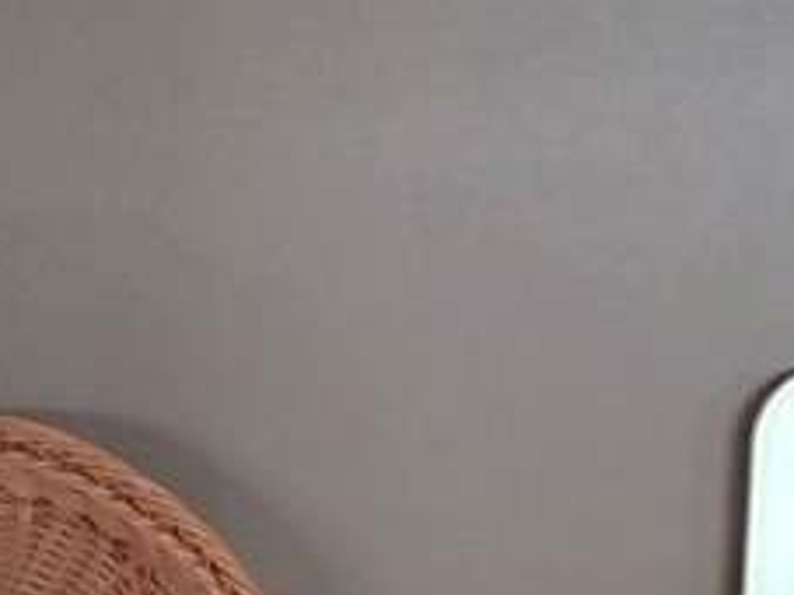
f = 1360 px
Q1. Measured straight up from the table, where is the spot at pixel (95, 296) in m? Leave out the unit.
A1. 0.000

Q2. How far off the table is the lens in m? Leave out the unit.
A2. 0.563

